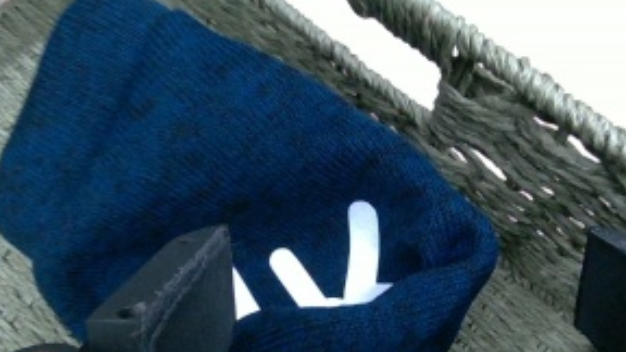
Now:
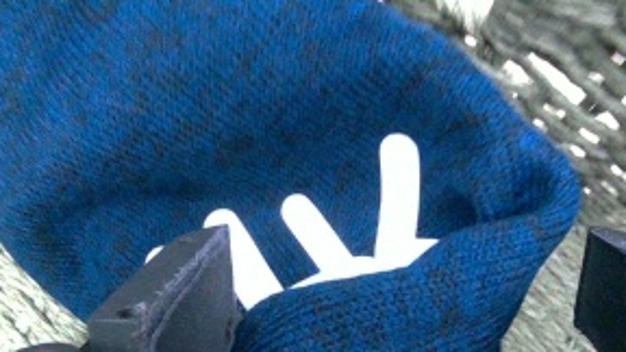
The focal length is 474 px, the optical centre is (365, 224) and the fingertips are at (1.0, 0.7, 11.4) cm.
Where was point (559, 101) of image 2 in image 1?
[490, 178]
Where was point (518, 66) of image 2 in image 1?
[458, 151]
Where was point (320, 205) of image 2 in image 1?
[301, 256]
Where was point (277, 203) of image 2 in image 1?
[266, 254]
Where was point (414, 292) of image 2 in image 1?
[383, 318]
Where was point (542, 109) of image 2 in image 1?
[480, 184]
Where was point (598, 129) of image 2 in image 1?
[520, 201]
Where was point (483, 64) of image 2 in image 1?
[432, 148]
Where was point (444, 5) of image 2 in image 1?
[400, 104]
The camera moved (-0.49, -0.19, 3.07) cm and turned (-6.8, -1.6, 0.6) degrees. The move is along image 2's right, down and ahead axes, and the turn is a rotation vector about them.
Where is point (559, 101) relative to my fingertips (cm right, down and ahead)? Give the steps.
In image 1: (490, 178)
Lens distortion: small
Without the rotation = (490, 178) rotated by (6.8, 1.6, -0.6) degrees = (506, 118)
Parallax in x = 506 − 559 = -53 px
Pixels from centre = 506 − 365 = 141 px
Depth = (focal length × move right − pixels from centre × move ahead) / parallax = (474 × (-0.49) − 141 × 3.07) / (-53) = (-232.26 − 432.87) / (-53) = -665.13 / (-53) = 12.5 cm
Right of the camera = (x − centre x) × depth / focal length = (559 − 365) × 12.5 / 474 = 5.1 cm
Down from the camera = (y − centre y) × depth / focal length = (101 − 224) × 12.5 / 474 = -3.2 cm
Offset = (right, down, depth) − fingertips = (5.1, -3.2, 12.5) − (1.0, 0.7, 11.4) = (4.1, -3.9, 1.1) cm
Between the fingers? no
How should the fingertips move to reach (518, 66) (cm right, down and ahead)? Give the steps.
In image 1: (458, 151)
Lens distortion: small
Without the rotation = (458, 151) rotated by (6.8, 1.6, -0.6) degrees = (473, 90)
Parallax in x = 473 − 518 = -45 px
Pixels from centre = 473 − 365 = 108 px
Depth = (focal length × move right − pixels from centre × move ahead) / parallax = (474 × (-0.49) − 108 × 3.07) / (-45) = (-232.26 − 331.56) / (-45) = -563.82 / (-45) = 12.5 cm
Right of the camera = (x − centre x) × depth / focal length = (518 − 365) × 12.5 / 474 = 4.0 cm
Down from the camera = (y − centre y) × depth / focal length = (66 − 224) × 12.5 / 474 = -4.2 cm
Offset = (right, down, depth) − fingertips = (4.0, -4.2, 12.5) − (1.0, 0.7, 11.4) = (3.0, -4.9, 1.1) cm
Between the fingers? no
